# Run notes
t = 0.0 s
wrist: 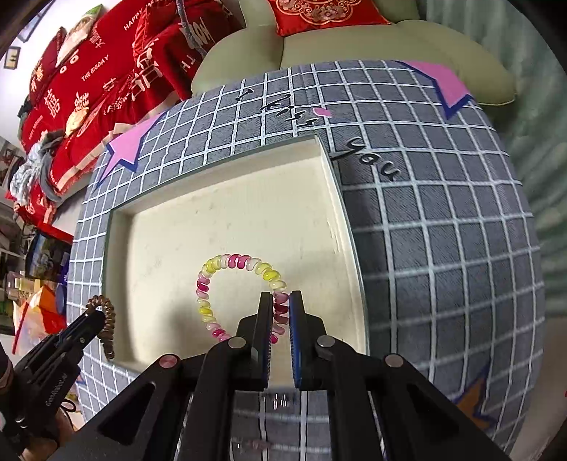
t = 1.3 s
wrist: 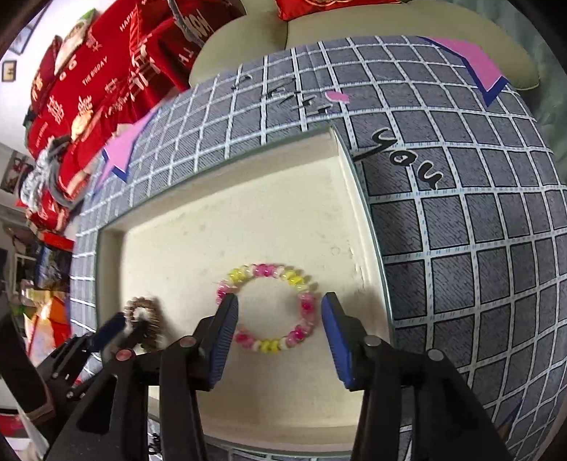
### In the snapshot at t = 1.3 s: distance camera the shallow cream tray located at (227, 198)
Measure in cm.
18.9 centimetres

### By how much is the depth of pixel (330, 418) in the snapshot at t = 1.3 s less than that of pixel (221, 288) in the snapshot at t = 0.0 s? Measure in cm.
8.9 centimetres

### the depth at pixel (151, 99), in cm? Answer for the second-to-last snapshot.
62.2 centimetres

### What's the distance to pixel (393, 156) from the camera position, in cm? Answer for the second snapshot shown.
15.3 centimetres

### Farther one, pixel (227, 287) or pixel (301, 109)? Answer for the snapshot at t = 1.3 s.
pixel (301, 109)

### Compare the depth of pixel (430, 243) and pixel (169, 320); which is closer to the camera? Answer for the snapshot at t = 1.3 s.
pixel (430, 243)

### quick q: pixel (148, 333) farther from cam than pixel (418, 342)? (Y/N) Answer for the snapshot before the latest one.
Y

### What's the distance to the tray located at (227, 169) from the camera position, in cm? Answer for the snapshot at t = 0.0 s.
22.7 centimetres

